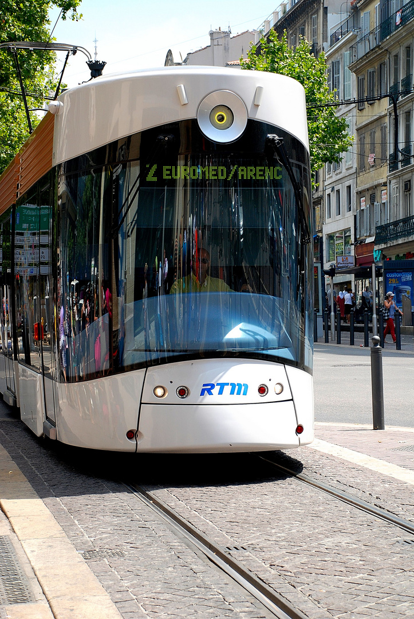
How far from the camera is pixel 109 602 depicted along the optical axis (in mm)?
4043

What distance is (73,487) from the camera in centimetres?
679

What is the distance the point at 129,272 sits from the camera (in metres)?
6.76

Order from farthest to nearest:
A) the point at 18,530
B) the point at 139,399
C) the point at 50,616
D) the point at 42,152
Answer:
the point at 42,152 → the point at 139,399 → the point at 18,530 → the point at 50,616

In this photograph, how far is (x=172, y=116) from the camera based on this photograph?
270 inches

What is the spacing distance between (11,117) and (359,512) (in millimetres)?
32923

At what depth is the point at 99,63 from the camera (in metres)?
20.2

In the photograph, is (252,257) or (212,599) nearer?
(212,599)

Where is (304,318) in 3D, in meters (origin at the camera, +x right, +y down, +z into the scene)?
(0.77, 0.07, 7.13)

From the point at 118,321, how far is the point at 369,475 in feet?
7.59

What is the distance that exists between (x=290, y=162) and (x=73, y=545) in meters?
3.50

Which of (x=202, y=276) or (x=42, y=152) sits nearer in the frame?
(x=202, y=276)

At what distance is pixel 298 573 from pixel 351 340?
2194cm

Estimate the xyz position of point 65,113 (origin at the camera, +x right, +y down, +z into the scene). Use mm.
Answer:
(-1154, -1596, 7379)

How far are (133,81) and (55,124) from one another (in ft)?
3.23

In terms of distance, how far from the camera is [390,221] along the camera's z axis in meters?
48.1

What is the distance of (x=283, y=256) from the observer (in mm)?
7004

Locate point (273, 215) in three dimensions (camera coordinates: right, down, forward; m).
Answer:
(0.51, -0.73, 6.97)

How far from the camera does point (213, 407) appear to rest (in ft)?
21.6

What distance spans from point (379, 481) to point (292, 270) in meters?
1.74

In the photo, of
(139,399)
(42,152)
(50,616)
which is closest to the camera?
(50,616)

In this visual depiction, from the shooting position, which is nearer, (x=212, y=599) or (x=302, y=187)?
(x=212, y=599)

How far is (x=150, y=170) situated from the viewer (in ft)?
22.2
